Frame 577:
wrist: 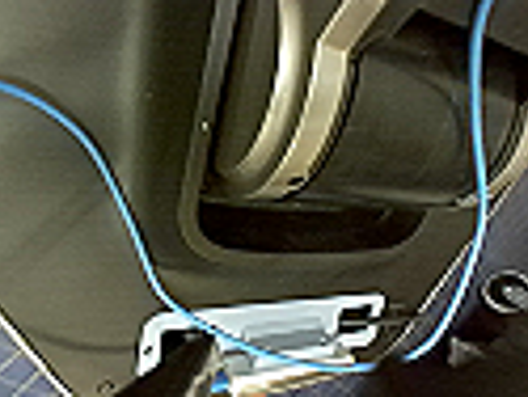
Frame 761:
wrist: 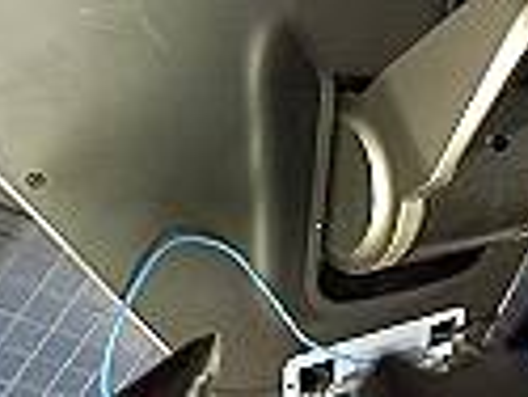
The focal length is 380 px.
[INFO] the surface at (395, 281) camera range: 13.6 in
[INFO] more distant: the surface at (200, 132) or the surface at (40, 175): the surface at (200, 132)
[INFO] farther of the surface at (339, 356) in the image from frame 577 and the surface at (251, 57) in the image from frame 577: the surface at (339, 356) in the image from frame 577
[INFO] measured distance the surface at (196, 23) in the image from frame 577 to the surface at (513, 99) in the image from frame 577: 6.8 in
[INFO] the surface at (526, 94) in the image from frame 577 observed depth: 8.1 in
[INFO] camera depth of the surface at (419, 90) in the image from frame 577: 6.9 in
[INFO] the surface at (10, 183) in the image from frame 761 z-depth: 8.5 in
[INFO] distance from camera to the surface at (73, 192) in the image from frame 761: 9.0 in
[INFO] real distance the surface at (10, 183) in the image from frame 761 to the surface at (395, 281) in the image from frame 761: 12.1 in
